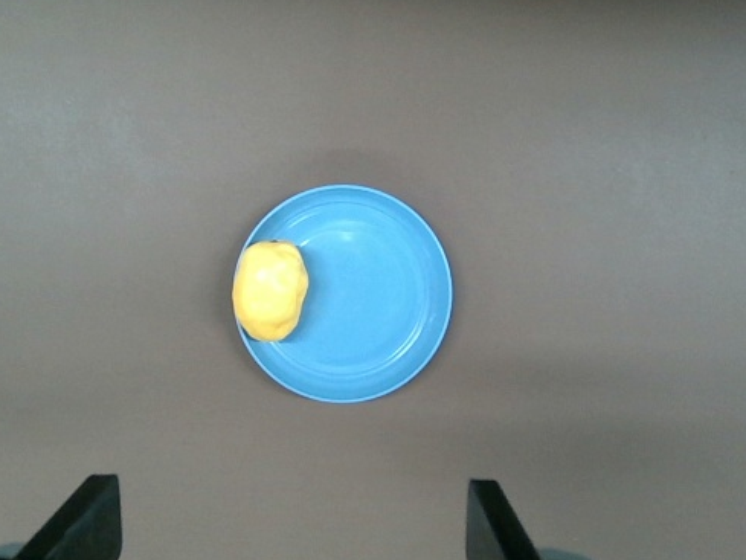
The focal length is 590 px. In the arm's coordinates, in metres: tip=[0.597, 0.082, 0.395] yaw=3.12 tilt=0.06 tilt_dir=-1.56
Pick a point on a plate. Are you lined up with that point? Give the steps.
Plate: at (376, 312)
Where the gripper would land: (323, 317)
Offset right in the picture ≈ 0.049 m
Offset up in the picture ≈ 0.005 m
Picture right, in the arm's axes = (cos(yaw), sin(yaw)) = (cos(3.12), sin(3.12)) = (-1.000, 0.022)
Picture up, in the arm's axes = (-sin(yaw), cos(yaw)) = (-0.022, -1.000)
Move = offset right × picture right + offset up × picture up = 0.049 × (-1.000, 0.022) + 0.005 × (-0.022, -1.000) = (-0.049, -0.004) m
Target = tip + move = (0.597, 0.082) + (-0.049, -0.004) = (0.548, 0.078) m
Length of the move = √((-0.049)² + (-0.004)²) = 0.049 m
Lined up (within 0.02 m)? 0.049 ≥ 0.02, so no
